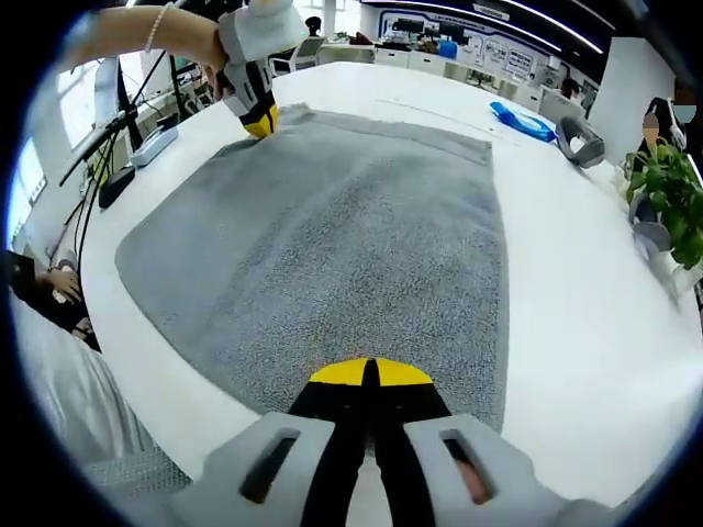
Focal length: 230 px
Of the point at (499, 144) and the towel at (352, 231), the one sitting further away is the point at (499, 144).
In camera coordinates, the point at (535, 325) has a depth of 0.135 metres.
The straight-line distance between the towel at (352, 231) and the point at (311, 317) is 0.074 metres.
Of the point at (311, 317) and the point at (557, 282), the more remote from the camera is the point at (557, 282).
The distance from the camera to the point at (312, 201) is 0.195 metres.
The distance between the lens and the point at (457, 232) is 0.183 metres.
